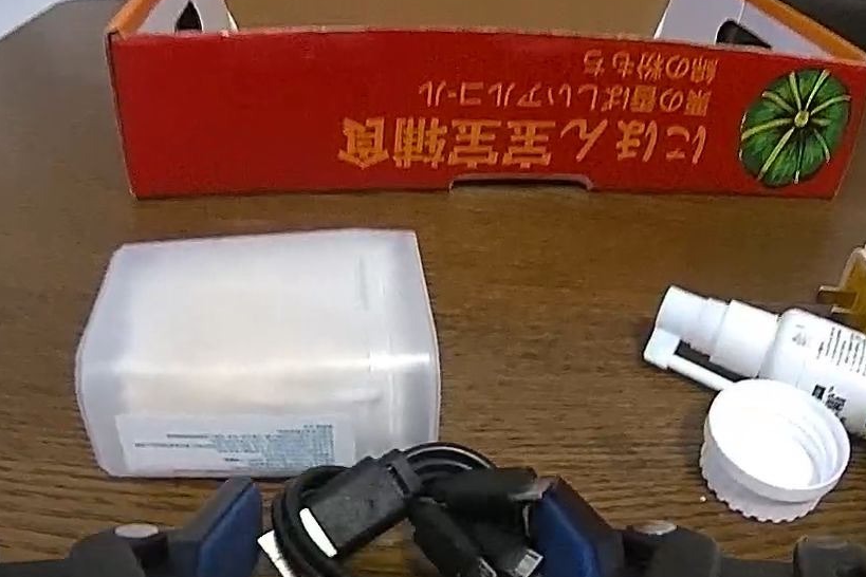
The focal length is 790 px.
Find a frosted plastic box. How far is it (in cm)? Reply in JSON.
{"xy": [264, 355], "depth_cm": 16.9}
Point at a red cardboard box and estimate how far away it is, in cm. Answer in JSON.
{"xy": [429, 60], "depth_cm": 28.5}
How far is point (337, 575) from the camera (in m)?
0.156
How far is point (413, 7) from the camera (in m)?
0.494
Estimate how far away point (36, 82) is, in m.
0.440
